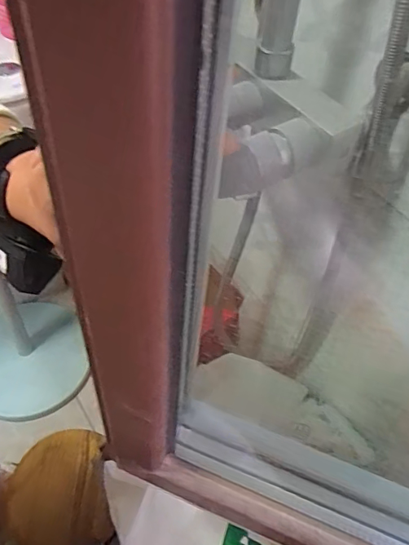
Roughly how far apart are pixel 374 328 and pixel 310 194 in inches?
6.56

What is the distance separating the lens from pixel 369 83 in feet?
1.407

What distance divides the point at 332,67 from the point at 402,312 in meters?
0.250

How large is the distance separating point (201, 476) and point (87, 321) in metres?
0.189

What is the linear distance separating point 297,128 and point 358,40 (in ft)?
0.326

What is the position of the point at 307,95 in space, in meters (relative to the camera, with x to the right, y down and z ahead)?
(0.088, -0.152, 0.418)

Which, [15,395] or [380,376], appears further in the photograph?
[15,395]

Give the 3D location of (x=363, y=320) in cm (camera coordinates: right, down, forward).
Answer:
(18.0, 5.3, 56.5)

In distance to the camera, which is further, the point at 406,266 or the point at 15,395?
the point at 15,395

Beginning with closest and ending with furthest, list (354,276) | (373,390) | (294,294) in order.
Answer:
1. (354,276)
2. (373,390)
3. (294,294)

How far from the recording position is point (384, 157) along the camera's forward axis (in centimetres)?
44.0

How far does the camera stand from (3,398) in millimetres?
1404

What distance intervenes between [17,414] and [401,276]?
48.04 inches

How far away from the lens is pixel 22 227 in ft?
1.063

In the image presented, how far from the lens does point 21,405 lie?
55.36 inches

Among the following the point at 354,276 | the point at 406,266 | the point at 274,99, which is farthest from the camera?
the point at 354,276

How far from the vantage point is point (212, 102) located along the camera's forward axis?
0.557ft

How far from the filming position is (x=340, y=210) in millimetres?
506

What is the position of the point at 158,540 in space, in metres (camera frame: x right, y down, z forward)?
(-0.046, 0.263, 0.503)

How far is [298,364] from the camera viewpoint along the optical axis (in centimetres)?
69.8

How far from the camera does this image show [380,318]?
540 mm

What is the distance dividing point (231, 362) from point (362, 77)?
40.9cm

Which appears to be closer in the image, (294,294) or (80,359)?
(294,294)
